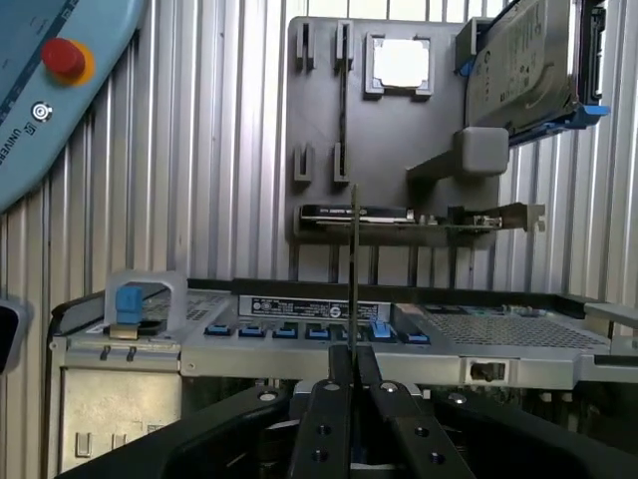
the surface at [495, 304] camera range (centimeters) = 37.7
the surface at [446, 398] range from camera (centimeters) = 10.0
distance from the surface at [149, 184] to the red button at [64, 56] (centimeters) = 12.1
the surface at [307, 464] camera range (centimeters) = 7.1
farther one between the red button at [64, 56] and the surface at [551, 409] = surface at [551, 409]
the surface at [574, 317] depth from viewpoint (centimeters) = 34.7
